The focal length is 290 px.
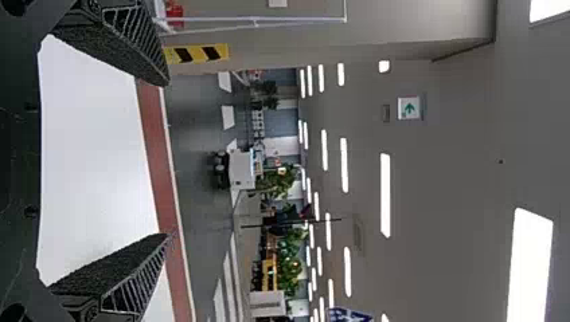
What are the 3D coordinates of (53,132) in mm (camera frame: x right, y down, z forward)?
(-273, -33, 339)

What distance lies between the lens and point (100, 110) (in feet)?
1.433

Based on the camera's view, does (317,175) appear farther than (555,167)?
Yes

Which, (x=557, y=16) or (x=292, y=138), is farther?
(x=292, y=138)

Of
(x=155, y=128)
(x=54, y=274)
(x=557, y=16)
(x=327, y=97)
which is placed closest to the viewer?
(x=54, y=274)

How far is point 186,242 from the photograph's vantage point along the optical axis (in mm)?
3242

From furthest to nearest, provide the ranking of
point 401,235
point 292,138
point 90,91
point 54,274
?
point 292,138 → point 401,235 → point 90,91 → point 54,274

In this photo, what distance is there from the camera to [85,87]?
40.5 centimetres

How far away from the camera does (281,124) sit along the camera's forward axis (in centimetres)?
1180.4

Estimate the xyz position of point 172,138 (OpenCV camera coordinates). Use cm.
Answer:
(-120.7, -22.6, 312.4)

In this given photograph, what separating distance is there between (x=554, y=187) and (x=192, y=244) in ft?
10.850

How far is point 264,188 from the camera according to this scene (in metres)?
8.934

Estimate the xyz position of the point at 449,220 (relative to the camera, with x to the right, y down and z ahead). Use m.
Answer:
(1.601, 0.595, 2.816)

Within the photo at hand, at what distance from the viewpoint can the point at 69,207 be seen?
1.168 feet

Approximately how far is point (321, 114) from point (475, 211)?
7079 mm

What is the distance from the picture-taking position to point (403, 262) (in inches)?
155.67

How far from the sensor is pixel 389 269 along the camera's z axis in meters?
4.512

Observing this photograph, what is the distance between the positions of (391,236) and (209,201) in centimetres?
278.0

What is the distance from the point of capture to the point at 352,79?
18.562 feet

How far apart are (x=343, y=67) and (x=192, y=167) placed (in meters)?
4.062

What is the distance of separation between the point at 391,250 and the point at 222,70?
349.7 centimetres

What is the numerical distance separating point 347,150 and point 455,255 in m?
3.841

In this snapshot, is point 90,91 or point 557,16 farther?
point 557,16
